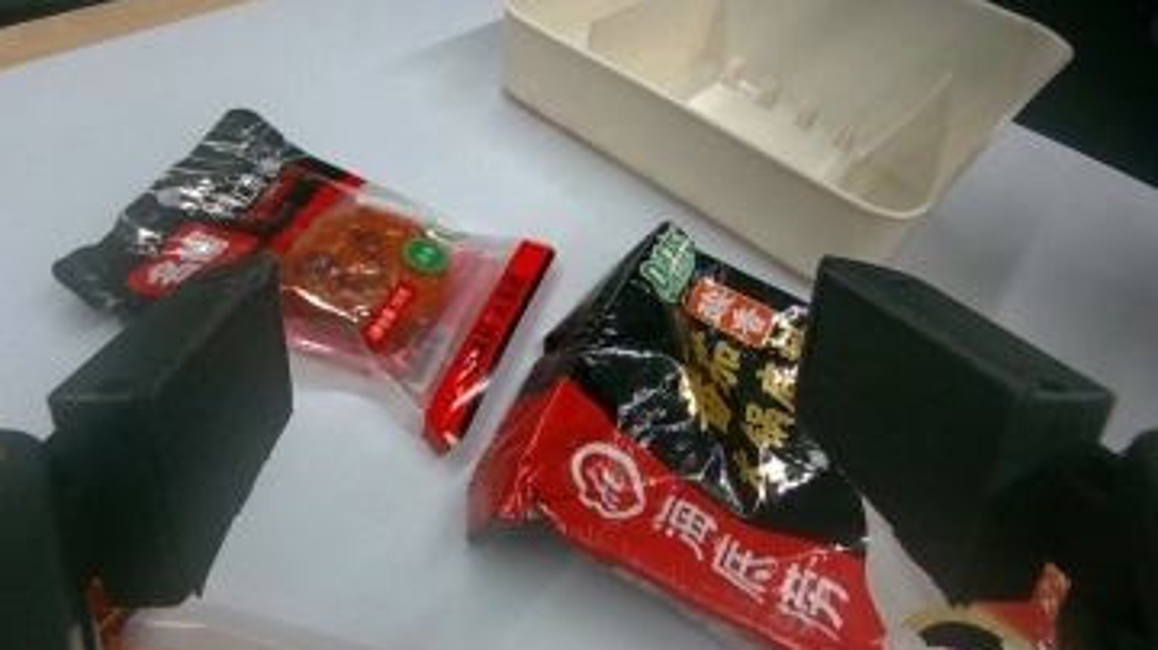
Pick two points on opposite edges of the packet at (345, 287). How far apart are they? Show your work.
Real size ≈ 15.3 cm
Opposite edges: (142, 195), (497, 356)
Size in the image = sqrt((497 - 142)^2 + (356 - 195)^2) = 390 px
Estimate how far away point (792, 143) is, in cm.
38.9
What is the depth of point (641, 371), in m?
0.233
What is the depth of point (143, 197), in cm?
26.9
